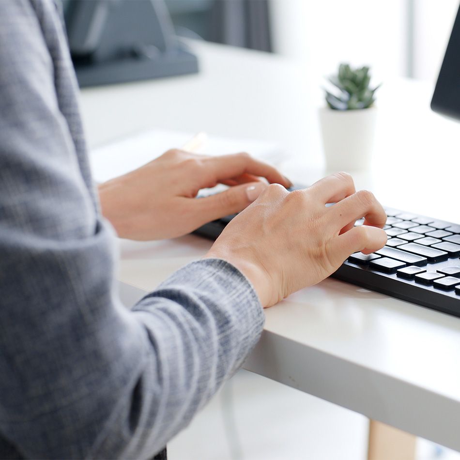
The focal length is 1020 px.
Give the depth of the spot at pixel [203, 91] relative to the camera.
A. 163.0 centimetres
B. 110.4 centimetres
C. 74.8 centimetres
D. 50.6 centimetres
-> A
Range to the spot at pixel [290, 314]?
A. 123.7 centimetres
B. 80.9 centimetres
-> B
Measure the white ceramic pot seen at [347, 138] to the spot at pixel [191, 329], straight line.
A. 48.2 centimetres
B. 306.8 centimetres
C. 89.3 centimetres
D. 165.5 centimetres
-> A
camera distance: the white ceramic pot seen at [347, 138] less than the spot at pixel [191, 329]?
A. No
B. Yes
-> A
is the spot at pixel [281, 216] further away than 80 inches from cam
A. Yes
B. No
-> B
